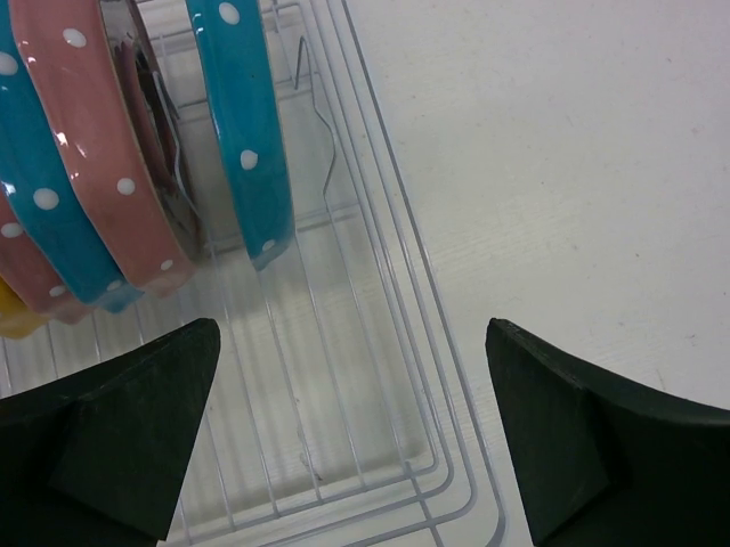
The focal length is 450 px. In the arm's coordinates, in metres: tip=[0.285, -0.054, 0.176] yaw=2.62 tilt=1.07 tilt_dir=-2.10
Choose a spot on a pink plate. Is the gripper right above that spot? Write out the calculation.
Pink plate: at (62, 39)
Spot straight below the gripper: (355, 347)
Error right in the picture ≈ -0.100 m
Error up in the picture ≈ 0.097 m
Picture right, in the arm's axes = (cos(yaw), sin(yaw)) = (cos(2.62), sin(2.62)) = (-0.867, 0.498)
Picture up, in the arm's axes = (-sin(yaw), cos(yaw)) = (-0.498, -0.867)
Move = error right * picture right + error up * picture up = -0.100 * (-0.867, 0.498) + 0.097 * (-0.498, -0.867) = (0.038, -0.134) m
Goal = tip + move = (0.285, -0.054) + (0.038, -0.134) = (0.323, -0.188) m
Distance to move = sqrt(0.038^2 + (-0.134)^2) = 0.139 m
Lined up (within 0.02 m)? 0.139 >= 0.02, so no
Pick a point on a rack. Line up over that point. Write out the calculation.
Rack: at (340, 435)
Spot straight below the gripper: (355, 347)
Error right in the picture ≈ -0.010 m
Error up in the picture ≈ -0.062 m
Picture right, in the arm's axes = (cos(yaw), sin(yaw)) = (cos(2.62), sin(2.62)) = (-0.867, 0.498)
Picture up, in the arm's axes = (-sin(yaw), cos(yaw)) = (-0.498, -0.867)
Move = error right * picture right + error up * picture up = -0.010 * (-0.867, 0.498) + (-0.062) * (-0.498, -0.867) = (0.040, 0.049) m
Goal = tip + move = (0.285, -0.054) + (0.040, 0.049) = (0.325, -0.005) m
Distance to move = sqrt(0.040^2 + 0.049^2) = 0.063 m
Lined up already (within 0.02 m)? 0.063 >= 0.02, so no
